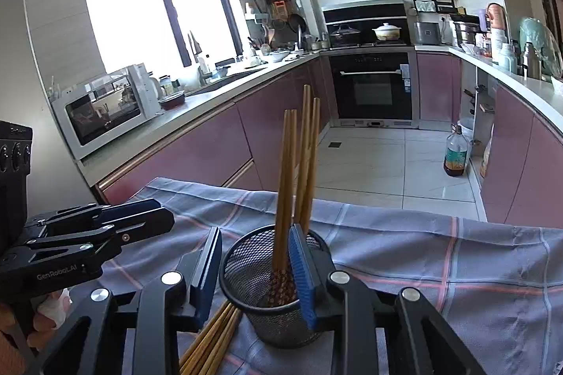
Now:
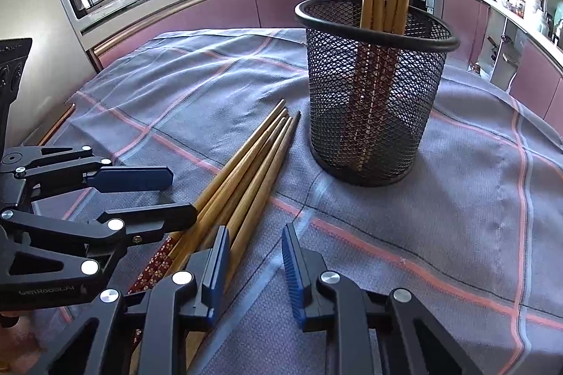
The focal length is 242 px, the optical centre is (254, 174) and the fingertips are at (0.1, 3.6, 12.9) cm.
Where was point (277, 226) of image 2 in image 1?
[228, 372]
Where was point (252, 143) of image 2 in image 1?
[216, 319]
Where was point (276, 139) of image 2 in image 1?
[231, 317]
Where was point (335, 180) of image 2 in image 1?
[264, 345]
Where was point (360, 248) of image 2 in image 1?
out of view
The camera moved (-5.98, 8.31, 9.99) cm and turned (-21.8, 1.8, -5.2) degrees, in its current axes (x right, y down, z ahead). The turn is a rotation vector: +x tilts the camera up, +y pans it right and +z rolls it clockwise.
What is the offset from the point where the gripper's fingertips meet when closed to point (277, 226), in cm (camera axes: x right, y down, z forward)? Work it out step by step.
Same point in image 1: (228, 372)
Lens distortion: too large to triangulate
Estimated depth ≈ 13.7 cm
Right of the camera = (x - centre x) × depth / focal length = (277 - 254) × 13.7 / 242 = 1.3 cm
Down from the camera = (y - centre y) × depth / focal length = (226 - 174) × 13.7 / 242 = 2.9 cm
From the fingertips = (right, down, depth) - fingertips = (1.3, 2.9, 13.7) - (0.1, 3.6, 12.9) = (1.2, -0.7, 0.8) cm
Between the fingers? maybe
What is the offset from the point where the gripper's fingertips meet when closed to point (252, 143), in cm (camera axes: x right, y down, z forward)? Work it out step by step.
Same point in image 1: (216, 319)
Lens distortion: too large to triangulate
Estimated depth ≈ 17.8 cm
Right of the camera = (x - centre x) × depth / focal length = (252 - 254) × 17.8 / 242 = -0.1 cm
Down from the camera = (y - centre y) × depth / focal length = (143 - 174) × 17.8 / 242 = -2.3 cm
From the fingertips = (right, down, depth) - fingertips = (-0.1, -2.3, 17.8) - (0.1, 3.6, 12.9) = (-0.2, -5.9, 4.9) cm
Between the fingers? no
